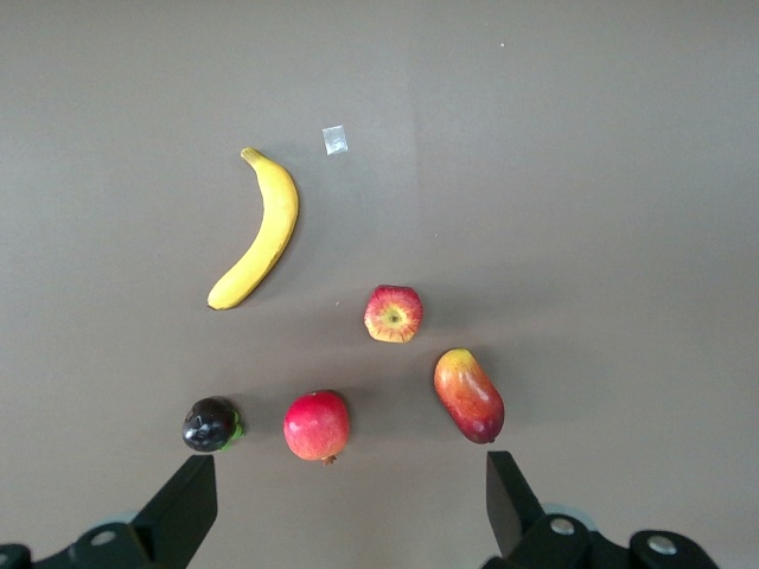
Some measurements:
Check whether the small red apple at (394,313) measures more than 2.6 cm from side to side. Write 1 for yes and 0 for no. 1
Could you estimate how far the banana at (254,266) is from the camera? approx. 52.0 cm
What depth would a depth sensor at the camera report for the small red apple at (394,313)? approx. 50.3 cm
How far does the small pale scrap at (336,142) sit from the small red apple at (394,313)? approx. 20.6 cm
